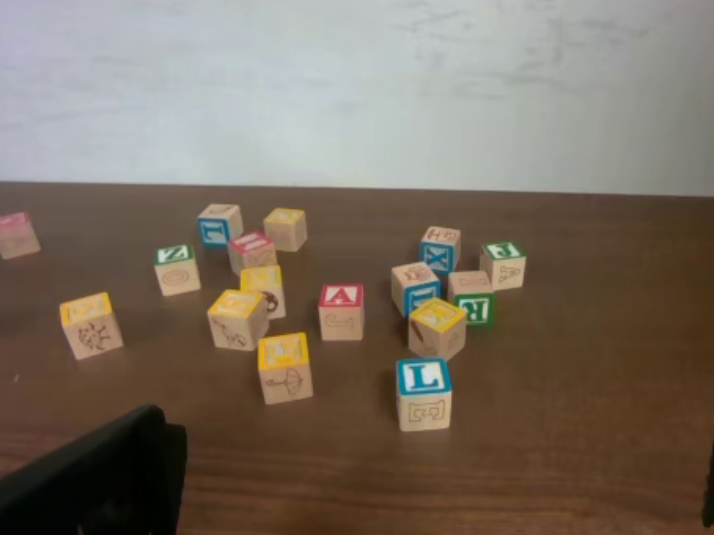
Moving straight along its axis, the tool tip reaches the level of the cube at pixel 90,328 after 22.7 centimetres.
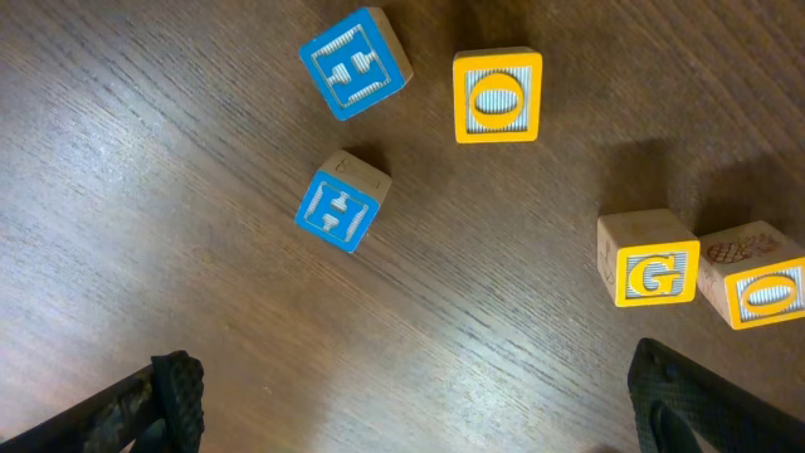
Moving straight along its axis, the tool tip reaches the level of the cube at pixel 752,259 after 7.1 centimetres.
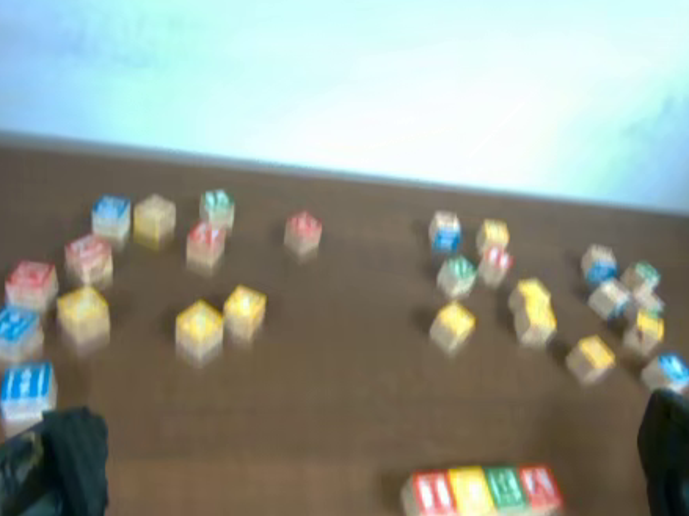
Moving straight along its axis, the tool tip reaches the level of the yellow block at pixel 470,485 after 20.7 centimetres.
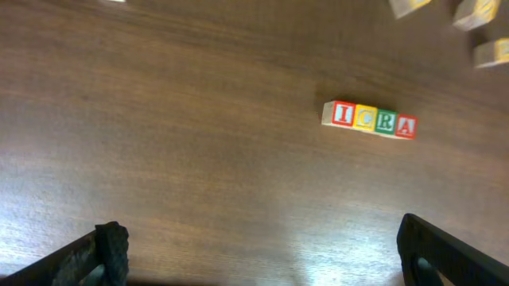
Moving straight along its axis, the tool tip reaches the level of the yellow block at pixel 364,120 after 24.0 centimetres.
